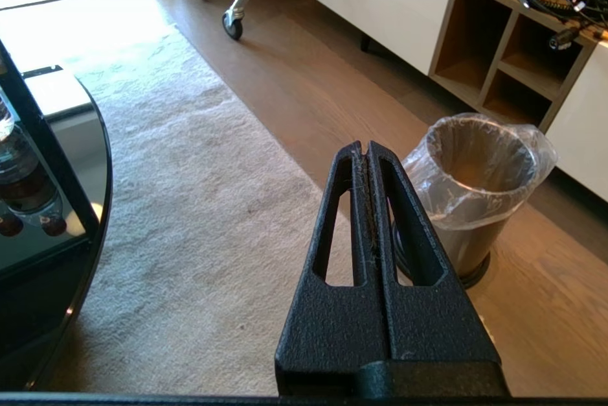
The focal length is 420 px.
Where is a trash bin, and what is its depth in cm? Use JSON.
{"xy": [478, 163], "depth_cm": 84.5}
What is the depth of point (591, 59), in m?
0.86
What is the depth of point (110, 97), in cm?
128.5
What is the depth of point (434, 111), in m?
1.36
